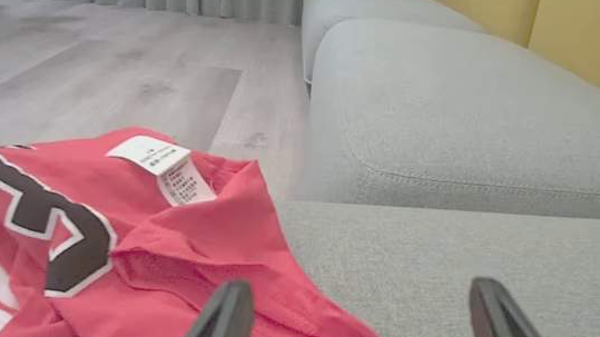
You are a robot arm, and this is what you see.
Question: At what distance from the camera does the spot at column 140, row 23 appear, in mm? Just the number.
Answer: 3148

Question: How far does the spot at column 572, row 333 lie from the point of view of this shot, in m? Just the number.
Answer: 0.250

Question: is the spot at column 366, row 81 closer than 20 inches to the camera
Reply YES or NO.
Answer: NO.

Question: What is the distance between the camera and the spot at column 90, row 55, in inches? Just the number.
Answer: 93.4

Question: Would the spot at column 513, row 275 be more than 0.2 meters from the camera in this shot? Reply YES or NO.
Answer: YES.

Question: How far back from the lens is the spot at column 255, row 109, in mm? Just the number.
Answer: 1884

